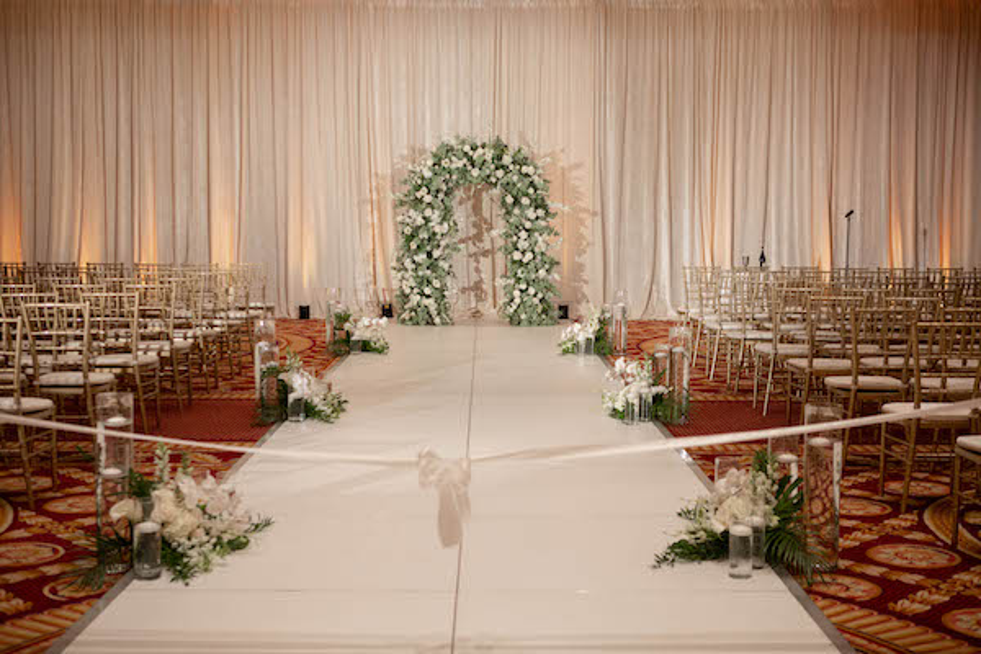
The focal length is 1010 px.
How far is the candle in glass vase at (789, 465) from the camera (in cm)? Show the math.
Endpoints: (779, 452), (798, 477)
True size ~ 13.0 cm
Size in the image = sqrt((798 - 779)**2 + (477 - 452)**2) = 31 px
Distance from the camera = focal length * true size / size in the image = 1010 * 13.0 / 31 = 423.5 cm
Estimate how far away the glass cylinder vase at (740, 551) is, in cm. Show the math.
Endpoints: (740, 524), (740, 578)
True size ~ 21.0 cm
Size in the image = 578 - 524 = 54 px
Distance from the camera = focal length * true size / size in the image = 1010 * 21.0 / 54 = 392.8 cm
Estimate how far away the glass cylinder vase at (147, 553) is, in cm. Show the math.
Endpoints: (147, 520), (147, 579)
True size ~ 22.5 cm
Size in the image = 579 - 520 = 59 px
Distance from the camera = focal length * true size / size in the image = 1010 * 22.5 / 59 = 385.2 cm
